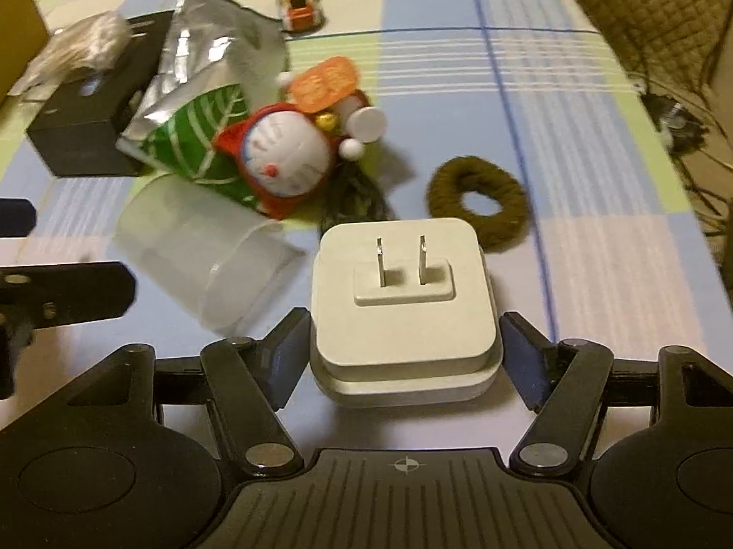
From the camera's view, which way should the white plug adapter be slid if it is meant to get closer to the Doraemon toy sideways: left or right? left
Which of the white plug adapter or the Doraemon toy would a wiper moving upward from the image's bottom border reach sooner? the white plug adapter
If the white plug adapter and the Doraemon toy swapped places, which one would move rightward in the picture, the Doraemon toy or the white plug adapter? the Doraemon toy
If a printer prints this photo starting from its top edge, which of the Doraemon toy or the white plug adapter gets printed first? the Doraemon toy
